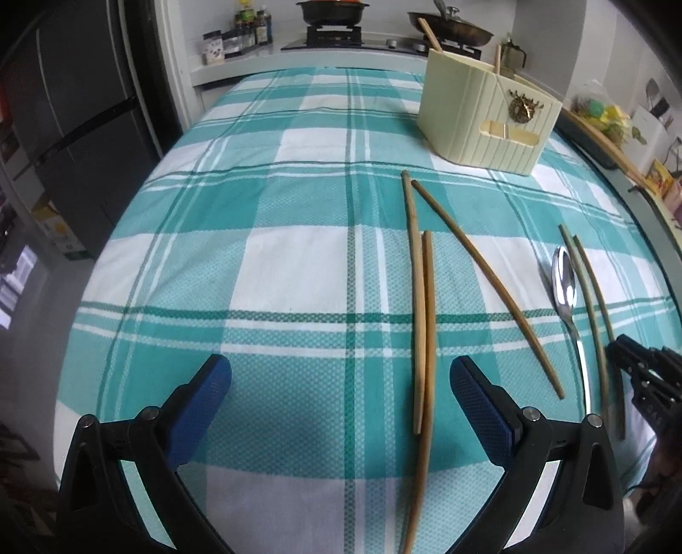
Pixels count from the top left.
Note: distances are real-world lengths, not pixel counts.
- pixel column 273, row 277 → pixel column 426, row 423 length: 13.3 cm.
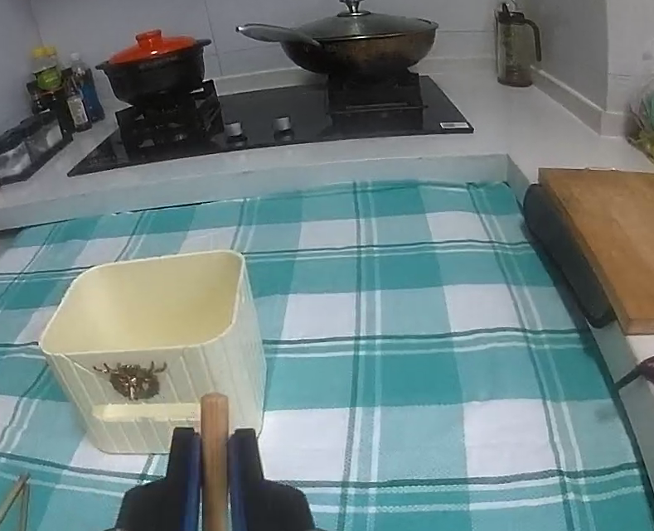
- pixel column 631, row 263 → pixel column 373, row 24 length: 63.9 cm.
